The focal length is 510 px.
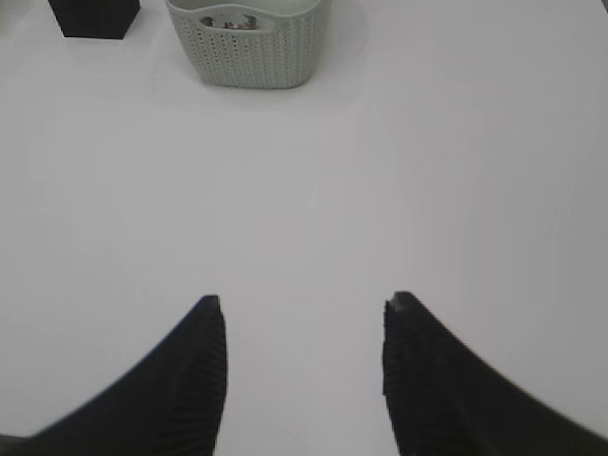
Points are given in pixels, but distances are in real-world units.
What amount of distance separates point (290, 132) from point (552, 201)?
239mm

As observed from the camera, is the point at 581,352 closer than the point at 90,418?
No

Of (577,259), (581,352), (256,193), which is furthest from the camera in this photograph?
(256,193)

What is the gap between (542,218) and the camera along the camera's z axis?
1.357ft

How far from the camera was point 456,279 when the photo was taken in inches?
15.21

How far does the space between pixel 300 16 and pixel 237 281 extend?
0.234 metres

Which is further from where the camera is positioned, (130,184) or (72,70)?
(72,70)

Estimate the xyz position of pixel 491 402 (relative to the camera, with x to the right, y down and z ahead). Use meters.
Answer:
(0.027, 0.025, 0.075)

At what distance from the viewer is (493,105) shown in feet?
1.614

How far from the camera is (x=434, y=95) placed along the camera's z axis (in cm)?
50.5

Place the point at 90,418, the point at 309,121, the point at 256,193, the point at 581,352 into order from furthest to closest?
the point at 309,121 → the point at 256,193 → the point at 581,352 → the point at 90,418

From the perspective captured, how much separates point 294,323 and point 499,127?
0.272 m

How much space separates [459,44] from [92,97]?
396mm

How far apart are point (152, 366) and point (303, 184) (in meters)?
0.365

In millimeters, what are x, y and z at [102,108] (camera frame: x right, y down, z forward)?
(-203, -121, 512)

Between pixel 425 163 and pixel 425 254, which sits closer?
pixel 425 254

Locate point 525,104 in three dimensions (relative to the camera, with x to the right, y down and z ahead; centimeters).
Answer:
(21.6, -12.0, 49.1)

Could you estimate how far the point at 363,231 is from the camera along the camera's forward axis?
415mm

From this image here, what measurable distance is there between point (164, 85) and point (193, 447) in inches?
19.45

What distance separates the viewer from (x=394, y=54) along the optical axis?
1.792ft

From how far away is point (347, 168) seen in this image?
45.5 centimetres

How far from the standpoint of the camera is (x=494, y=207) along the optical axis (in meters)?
0.423

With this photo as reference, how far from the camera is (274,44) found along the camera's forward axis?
45.7 cm
